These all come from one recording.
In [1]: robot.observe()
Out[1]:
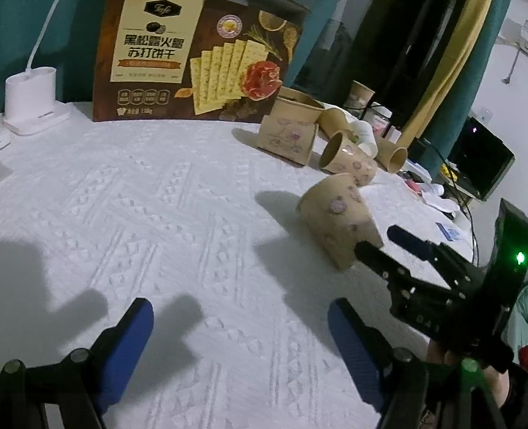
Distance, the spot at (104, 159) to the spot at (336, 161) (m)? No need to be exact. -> 0.34 m
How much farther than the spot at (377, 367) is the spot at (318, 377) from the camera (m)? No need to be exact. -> 0.10 m
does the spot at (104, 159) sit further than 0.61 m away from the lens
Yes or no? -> no
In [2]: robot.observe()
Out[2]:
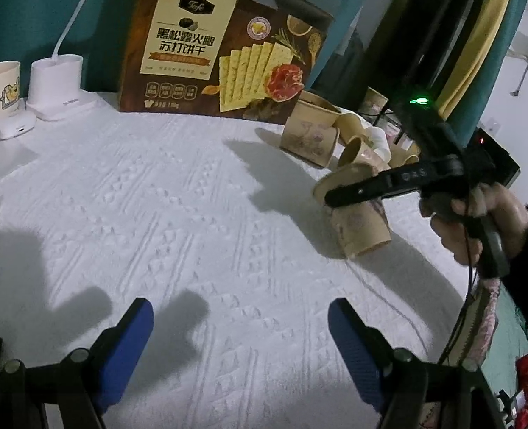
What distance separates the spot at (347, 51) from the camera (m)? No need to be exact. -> 1.21 m
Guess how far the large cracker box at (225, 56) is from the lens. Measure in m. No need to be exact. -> 0.35 m
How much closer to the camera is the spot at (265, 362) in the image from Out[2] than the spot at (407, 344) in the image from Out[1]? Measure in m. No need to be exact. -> 0.06 m
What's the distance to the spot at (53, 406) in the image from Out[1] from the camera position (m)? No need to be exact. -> 0.08 m
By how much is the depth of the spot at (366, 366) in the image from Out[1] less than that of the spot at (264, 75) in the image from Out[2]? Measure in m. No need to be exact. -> 0.34 m
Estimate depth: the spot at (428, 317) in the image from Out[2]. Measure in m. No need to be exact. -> 0.27 m
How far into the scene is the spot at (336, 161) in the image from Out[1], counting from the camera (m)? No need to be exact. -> 0.40 m
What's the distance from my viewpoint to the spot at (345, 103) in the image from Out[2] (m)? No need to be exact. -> 1.29 m
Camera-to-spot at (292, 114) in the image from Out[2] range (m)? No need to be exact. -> 0.54 m
